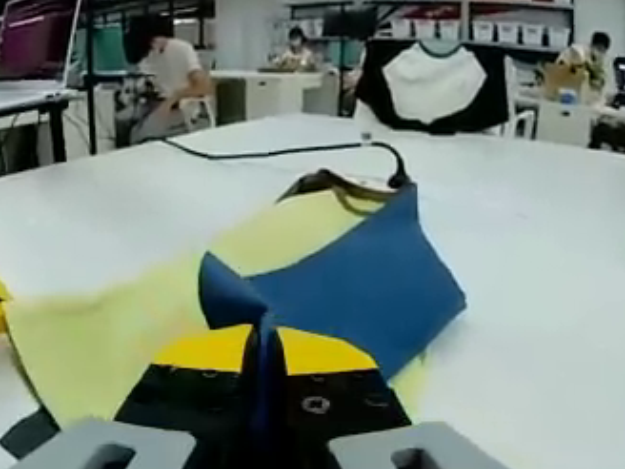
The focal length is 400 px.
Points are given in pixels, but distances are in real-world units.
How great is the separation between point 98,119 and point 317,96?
8.132 ft

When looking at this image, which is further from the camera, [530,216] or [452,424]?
[530,216]

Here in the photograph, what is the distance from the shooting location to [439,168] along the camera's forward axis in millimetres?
675

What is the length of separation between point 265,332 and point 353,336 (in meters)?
0.143

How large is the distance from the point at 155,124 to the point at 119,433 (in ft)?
8.121

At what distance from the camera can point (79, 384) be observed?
193mm

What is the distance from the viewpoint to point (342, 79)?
12.673ft

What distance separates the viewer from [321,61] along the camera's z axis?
459.5 centimetres

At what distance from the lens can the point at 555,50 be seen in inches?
147.59

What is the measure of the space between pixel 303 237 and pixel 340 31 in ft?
12.619

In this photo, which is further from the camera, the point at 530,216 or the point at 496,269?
the point at 530,216

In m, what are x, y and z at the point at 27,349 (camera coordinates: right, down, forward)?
(-0.167, 0.082, 0.195)

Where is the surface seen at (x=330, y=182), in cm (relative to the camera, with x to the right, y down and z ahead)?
(2.3, -6.5, 49.9)

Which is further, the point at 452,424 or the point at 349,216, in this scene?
the point at 349,216

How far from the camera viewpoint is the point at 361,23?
11.652 ft

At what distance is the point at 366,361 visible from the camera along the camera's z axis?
0.320 ft

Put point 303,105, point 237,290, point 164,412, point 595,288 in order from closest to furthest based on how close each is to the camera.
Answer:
point 164,412, point 237,290, point 595,288, point 303,105

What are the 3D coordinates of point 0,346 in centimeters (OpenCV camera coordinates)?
(-20.3, 9.0, 20.7)

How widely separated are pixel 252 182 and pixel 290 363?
1.633 ft

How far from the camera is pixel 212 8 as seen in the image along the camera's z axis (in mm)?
5798

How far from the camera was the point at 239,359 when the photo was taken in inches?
3.61

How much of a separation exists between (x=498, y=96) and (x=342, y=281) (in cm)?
95.1

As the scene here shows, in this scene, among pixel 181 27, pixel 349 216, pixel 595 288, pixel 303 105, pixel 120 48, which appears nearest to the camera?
pixel 595 288
